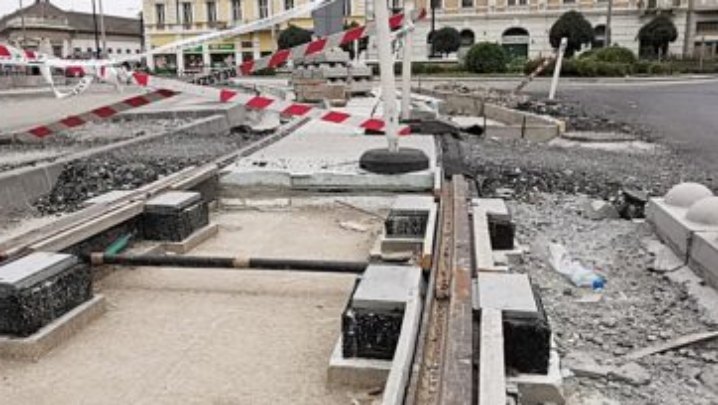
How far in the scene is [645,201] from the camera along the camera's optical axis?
20.3 ft

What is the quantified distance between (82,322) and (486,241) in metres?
2.36

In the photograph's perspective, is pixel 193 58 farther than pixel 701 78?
Yes

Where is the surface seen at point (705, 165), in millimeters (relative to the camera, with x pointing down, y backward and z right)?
(-471, -9175, 4488)

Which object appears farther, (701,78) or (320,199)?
(701,78)

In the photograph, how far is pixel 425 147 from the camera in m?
7.77

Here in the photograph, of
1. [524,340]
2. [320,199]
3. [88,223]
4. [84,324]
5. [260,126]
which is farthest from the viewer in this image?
[260,126]

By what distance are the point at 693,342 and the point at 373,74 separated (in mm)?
21703

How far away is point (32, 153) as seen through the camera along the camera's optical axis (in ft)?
32.6

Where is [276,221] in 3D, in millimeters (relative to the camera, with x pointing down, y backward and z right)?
(163, -5876, -715)

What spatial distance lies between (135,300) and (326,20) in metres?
14.3

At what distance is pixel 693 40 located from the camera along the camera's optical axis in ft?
187

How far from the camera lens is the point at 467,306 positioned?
3112mm

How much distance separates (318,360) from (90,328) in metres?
1.30

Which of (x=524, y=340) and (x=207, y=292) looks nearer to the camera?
(x=524, y=340)

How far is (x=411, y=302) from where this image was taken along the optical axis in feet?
9.98

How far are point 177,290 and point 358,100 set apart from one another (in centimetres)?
1623

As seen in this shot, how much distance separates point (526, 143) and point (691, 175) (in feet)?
10.1

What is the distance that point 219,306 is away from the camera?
392 centimetres

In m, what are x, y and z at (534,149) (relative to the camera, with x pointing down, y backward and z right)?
(-0.77, -10.32, 2.58)

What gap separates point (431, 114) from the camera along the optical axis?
42.3 feet

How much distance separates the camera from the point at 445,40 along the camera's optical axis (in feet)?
177

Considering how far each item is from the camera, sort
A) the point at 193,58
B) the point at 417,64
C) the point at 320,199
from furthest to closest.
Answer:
the point at 193,58
the point at 417,64
the point at 320,199
